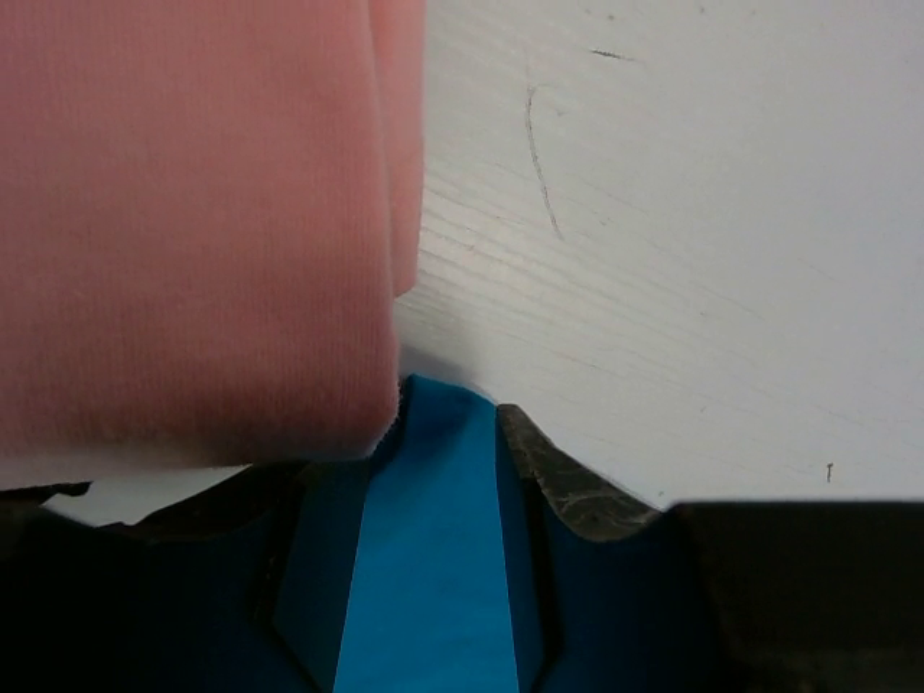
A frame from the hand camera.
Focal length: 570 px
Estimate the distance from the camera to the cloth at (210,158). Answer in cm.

5.6 centimetres

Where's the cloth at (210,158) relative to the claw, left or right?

left

